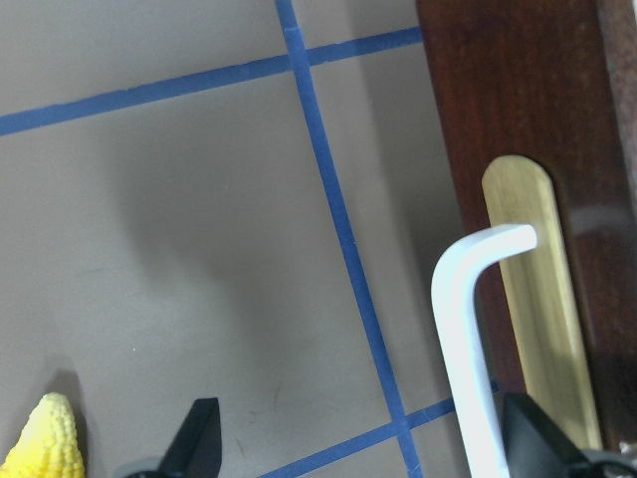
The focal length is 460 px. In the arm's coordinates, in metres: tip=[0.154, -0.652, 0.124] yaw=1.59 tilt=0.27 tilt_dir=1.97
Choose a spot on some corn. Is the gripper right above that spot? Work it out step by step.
Corn: at (45, 452)
Where the gripper would land: (292, 332)
Error right in the picture ≈ -0.129 m
Error up in the picture ≈ -0.044 m
Picture right, in the arm's axes = (cos(yaw), sin(yaw)) = (cos(1.59), sin(1.59)) = (-0.019, 1.000)
Picture up, in the arm's axes = (-sin(yaw), cos(yaw)) = (-1.000, -0.019)
Move = error right × picture right + error up × picture up = -0.129 × (-0.019, 1.000) + (-0.044) × (-1.000, -0.019) = (0.046, -0.128) m
Goal = tip + move = (0.154, -0.652) + (0.046, -0.128) = (0.200, -0.780) m
Length of the move = √(0.046² + (-0.128)²) = 0.136 m
Lined up (within 0.02 m)? 0.136 ≥ 0.02, so no
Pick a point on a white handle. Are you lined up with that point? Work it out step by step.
White handle: at (481, 249)
Where the gripper would land: (292, 332)
Error right in the picture ≈ 0.029 m
Error up in the picture ≈ 0.055 m
Picture right, in the arm's axes = (cos(yaw), sin(yaw)) = (cos(1.59), sin(1.59)) = (-0.019, 1.000)
Picture up, in the arm's axes = (-sin(yaw), cos(yaw)) = (-1.000, -0.019)
Move = error right × picture right + error up × picture up = 0.029 × (-0.019, 1.000) + 0.055 × (-1.000, -0.019) = (-0.056, 0.028) m
Goal = tip + move = (0.154, -0.652) + (-0.056, 0.028) = (0.098, -0.624) m
Length of the move = √((-0.056)² + 0.028²) = 0.063 m
Lined up (within 0.02 m)? 0.063 ≥ 0.02, so no
